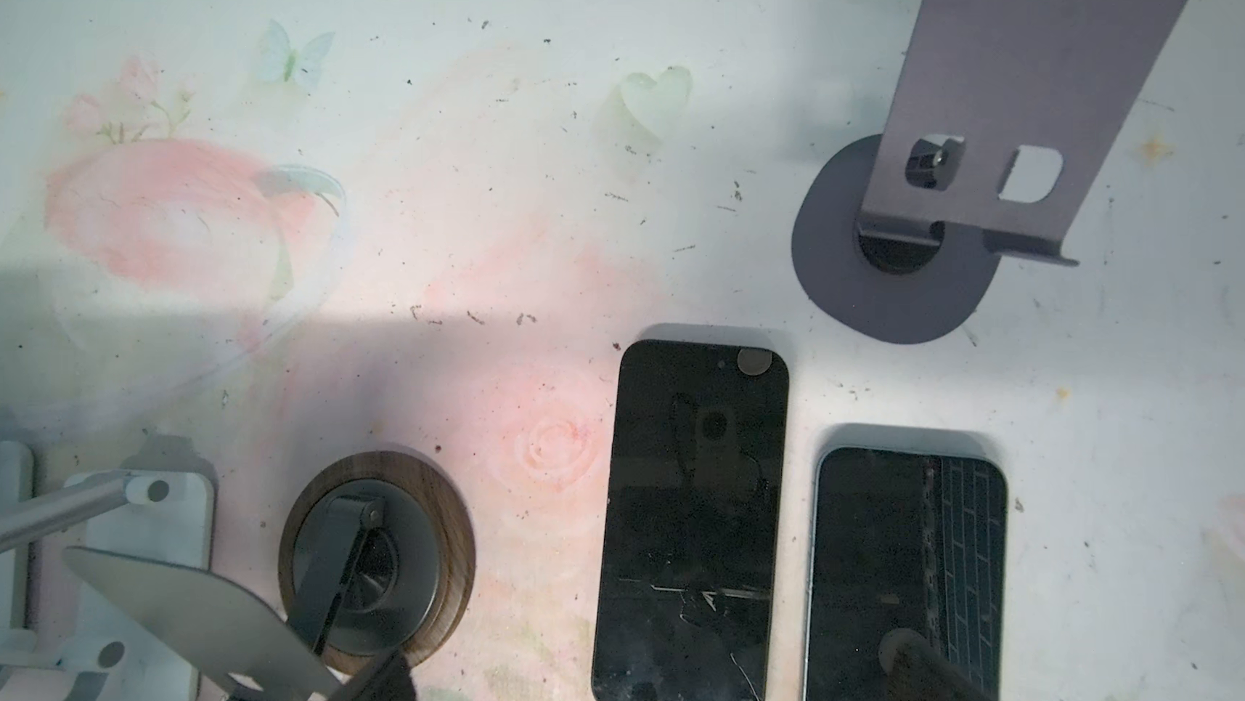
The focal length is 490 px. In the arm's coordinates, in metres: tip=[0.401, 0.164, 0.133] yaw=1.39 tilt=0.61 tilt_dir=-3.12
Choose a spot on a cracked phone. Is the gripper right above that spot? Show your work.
Cracked phone: pixel (687, 537)
Where the gripper would land: (677, 550)
Offset right in the picture ~ 0.004 m
Offset up in the picture ~ 0.006 m
Picture right, in the arm's axes = (cos(yaw), sin(yaw)) = (cos(1.39), sin(1.39)) = (0.180, 0.984)
Picture up, in the arm's axes = (-sin(yaw), cos(yaw)) = (-0.984, 0.180)
Move = offset right * picture right + offset up * picture up = 0.004 * (0.180, 0.984) + 0.006 * (-0.984, 0.180) = (-0.005, 0.005) m
Goal = tip + move = (0.401, 0.164) + (-0.005, 0.005) = (0.396, 0.169) m
Distance to move = sqrt((-0.005)**2 + 0.005**2) = 0.007 m
Lined up (within 0.02 m)? 0.007 < 0.02, so yes
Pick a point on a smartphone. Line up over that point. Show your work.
Smartphone: pixel (916, 573)
Where the gripper would land: (677, 550)
Offset right in the picture ~ 0.094 m
Offset up in the picture ~ -0.005 m
Picture right, in the arm's axes = (cos(yaw), sin(yaw)) = (cos(1.39), sin(1.39)) = (0.180, 0.984)
Picture up, in the arm's axes = (-sin(yaw), cos(yaw)) = (-0.984, 0.180)
Move = offset right * picture right + offset up * picture up = 0.094 * (0.180, 0.984) + (-0.005) * (-0.984, 0.180) = (0.022, 0.092) m
Goal = tip + move = (0.401, 0.164) + (0.022, 0.092) = (0.423, 0.256) m
Distance to move = sqrt(0.022**2 + 0.092**2) = 0.095 m
Already lined up (within 0.02 m)? 0.095 >= 0.02, so no
